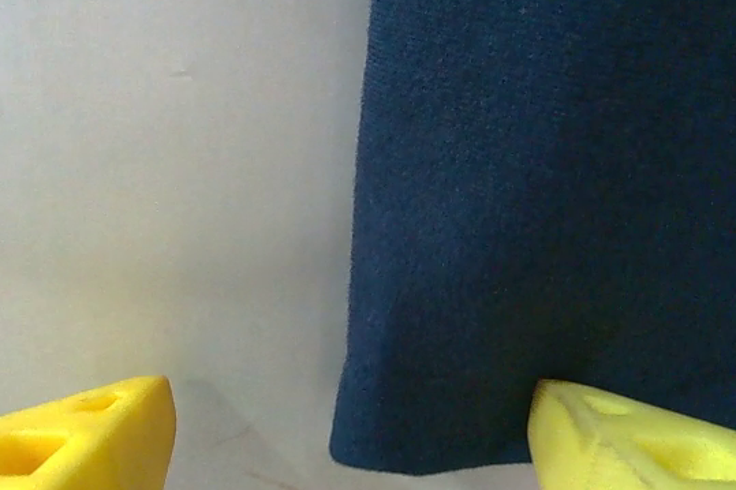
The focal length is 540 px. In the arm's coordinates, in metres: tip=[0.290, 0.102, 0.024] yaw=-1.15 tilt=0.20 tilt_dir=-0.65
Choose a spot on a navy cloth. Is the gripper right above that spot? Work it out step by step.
Navy cloth: pixel (572, 164)
Spot straight below the gripper: (354, 403)
Gap right in the image ≈ 0.033 m
Gap up in the image ≈ 0.043 m
Image right, in the arm's axes = (cos(yaw), sin(yaw)) = (cos(-1.15), sin(-1.15)) = (0.408, -0.913)
Image up, in the arm's axes = (-sin(yaw), cos(yaw)) = (0.913, 0.408)
Move = gap right · image right + gap up · image up = 0.033 · (0.408, -0.913) + 0.043 · (0.913, 0.408) = (0.053, -0.013) m
Target = tip + move = (0.290, 0.102) + (0.053, -0.013) = (0.343, 0.089) m
Distance to move = √(0.053² + (-0.013)²) = 0.055 m
Lined up (within 0.02 m)? 0.055 ≥ 0.02, so no
